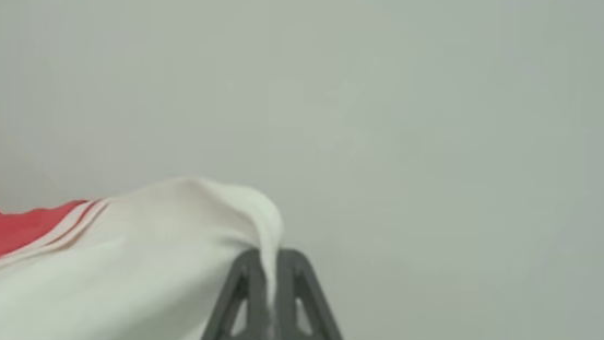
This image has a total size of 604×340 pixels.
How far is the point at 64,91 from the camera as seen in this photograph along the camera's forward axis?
34.0cm

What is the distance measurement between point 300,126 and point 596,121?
172mm

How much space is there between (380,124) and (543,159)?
99mm

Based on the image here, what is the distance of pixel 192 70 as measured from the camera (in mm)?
332

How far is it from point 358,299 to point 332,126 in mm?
117

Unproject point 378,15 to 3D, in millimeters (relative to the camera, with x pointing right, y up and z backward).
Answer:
(43, 88, -321)

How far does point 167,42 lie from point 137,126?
2.21 inches

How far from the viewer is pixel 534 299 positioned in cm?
34.9

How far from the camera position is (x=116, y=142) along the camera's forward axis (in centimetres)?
34.5

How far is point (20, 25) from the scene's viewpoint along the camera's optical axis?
33.2cm

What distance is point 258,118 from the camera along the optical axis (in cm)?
33.5

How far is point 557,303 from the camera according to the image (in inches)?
13.74

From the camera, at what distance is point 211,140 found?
0.34m

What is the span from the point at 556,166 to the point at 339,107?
0.14 meters

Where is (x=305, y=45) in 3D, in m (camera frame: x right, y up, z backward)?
(0.001, 0.073, -0.327)

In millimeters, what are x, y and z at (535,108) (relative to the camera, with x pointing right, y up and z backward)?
(136, 35, -324)

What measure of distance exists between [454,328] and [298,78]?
194mm

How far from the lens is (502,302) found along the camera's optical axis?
0.35 meters
